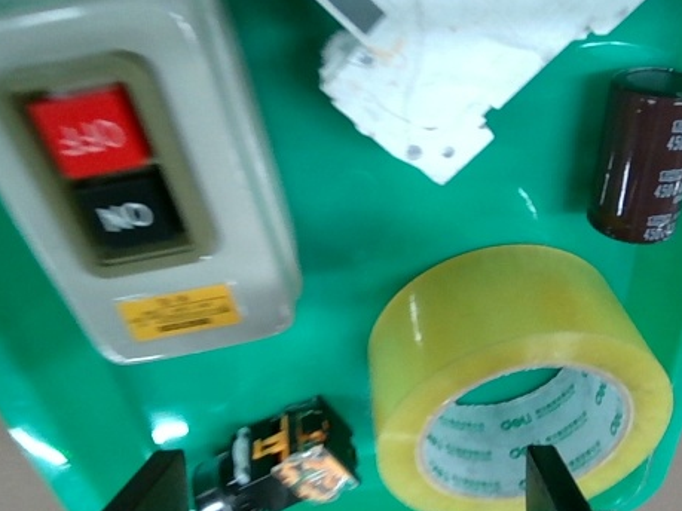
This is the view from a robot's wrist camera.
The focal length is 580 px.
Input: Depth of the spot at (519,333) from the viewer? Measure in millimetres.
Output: 182
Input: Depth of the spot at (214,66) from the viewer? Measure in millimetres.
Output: 130
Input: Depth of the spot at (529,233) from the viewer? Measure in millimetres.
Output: 211
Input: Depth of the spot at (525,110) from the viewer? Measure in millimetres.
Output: 182
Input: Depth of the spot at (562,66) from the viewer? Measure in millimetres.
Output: 173
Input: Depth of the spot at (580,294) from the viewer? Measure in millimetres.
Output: 195
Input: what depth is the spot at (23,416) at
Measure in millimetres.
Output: 211
